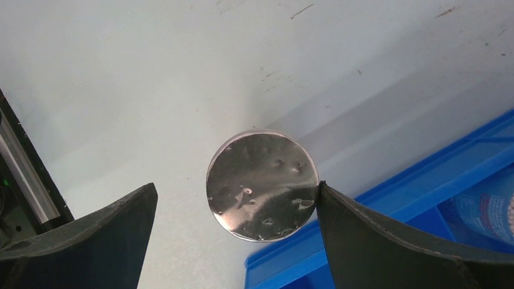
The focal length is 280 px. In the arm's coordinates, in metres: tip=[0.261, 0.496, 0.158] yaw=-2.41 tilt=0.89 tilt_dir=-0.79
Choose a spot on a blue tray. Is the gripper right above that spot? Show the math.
Blue tray: at (283, 282)
Going straight down, the gripper lands at: (234, 189)
Error right in the image: about 0.031 m
Error up in the image: about -0.075 m
Image right, in the arm's axes = (cos(yaw), sin(yaw)) = (cos(-2.41), sin(-2.41)) = (-0.744, -0.668)
Image up, in the arm's axes = (-sin(yaw), cos(yaw)) = (0.668, -0.744)
Move = error right * image right + error up * image up = 0.031 * (-0.744, -0.668) + (-0.075) * (0.668, -0.744) = (-0.073, 0.035) m
Target = tip + move = (0.261, 0.496) + (-0.073, 0.035) = (0.188, 0.531) m
Length of the move = sqrt((-0.073)^2 + 0.035^2) = 0.081 m
Lined up (within 0.02 m)? 0.081 >= 0.02, so no
